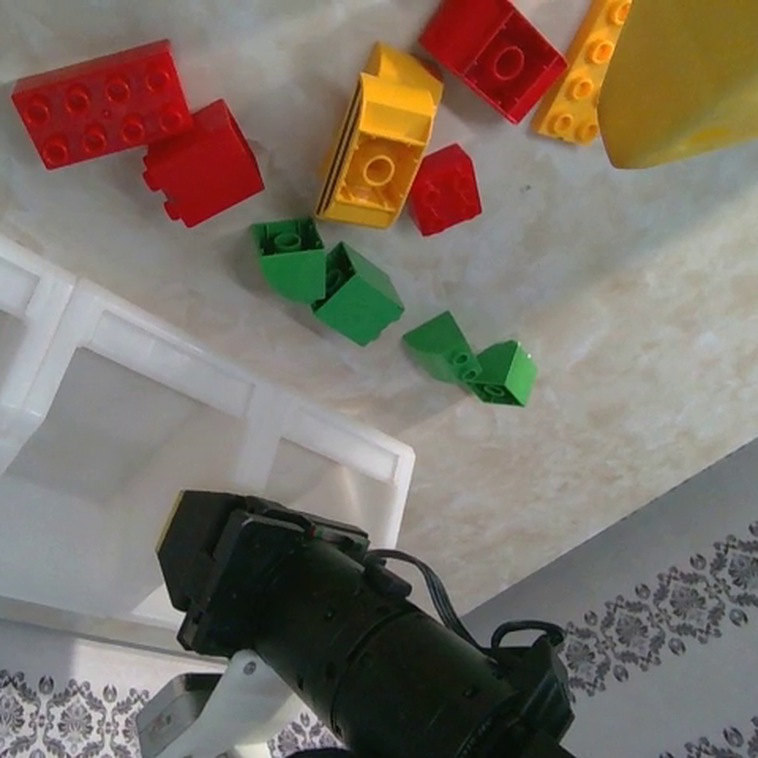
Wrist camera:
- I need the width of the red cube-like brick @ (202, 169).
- About 4.2 cm.
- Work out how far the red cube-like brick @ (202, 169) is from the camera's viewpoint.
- About 25.4 cm.
